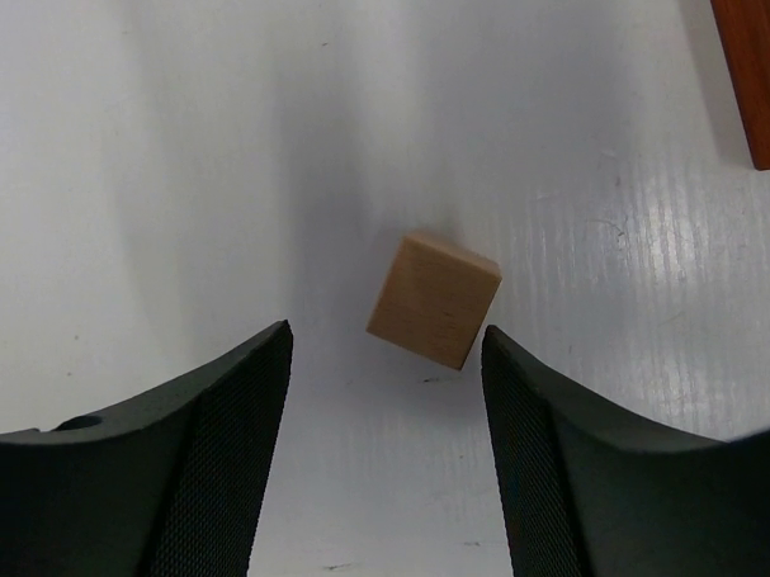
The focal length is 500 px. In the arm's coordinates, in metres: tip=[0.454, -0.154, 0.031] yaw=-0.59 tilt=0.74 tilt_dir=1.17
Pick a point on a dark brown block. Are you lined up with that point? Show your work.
Dark brown block: at (763, 6)
Going straight down, the gripper lands at: (384, 336)
Gap right in the picture ≈ 0.095 m
Gap up in the picture ≈ 0.090 m
Picture right, in the arm's axes = (cos(yaw), sin(yaw)) = (cos(-0.59), sin(-0.59)) = (0.831, -0.556)
Picture up, in the arm's axes = (-sin(yaw), cos(yaw)) = (0.556, 0.831)
Move = gap right * picture right + gap up * picture up = 0.095 * (0.831, -0.556) + 0.090 * (0.556, 0.831) = (0.129, 0.022) m
Goal = tip + move = (0.454, -0.154) + (0.129, 0.022) = (0.583, -0.132) m
Length of the move = sqrt(0.129^2 + 0.022^2) = 0.131 m
Lined up (within 0.02 m)? 0.131 >= 0.02, so no
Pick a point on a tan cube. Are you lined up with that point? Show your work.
Tan cube: at (440, 287)
Going straight down, the gripper lands at: (384, 336)
Gap right in the picture ≈ 0.016 m
Gap up in the picture ≈ 0.017 m
Picture right, in the arm's axes = (cos(yaw), sin(yaw)) = (cos(-0.59), sin(-0.59)) = (0.831, -0.556)
Picture up, in the arm's axes = (-sin(yaw), cos(yaw)) = (0.556, 0.831)
Move = gap right * picture right + gap up * picture up = 0.016 * (0.831, -0.556) + 0.017 * (0.556, 0.831) = (0.023, 0.005) m
Goal = tip + move = (0.454, -0.154) + (0.023, 0.005) = (0.477, -0.149) m
Length of the move = sqrt(0.023^2 + 0.005^2) = 0.024 m
Lined up (within 0.02 m)? 0.024 >= 0.02, so no
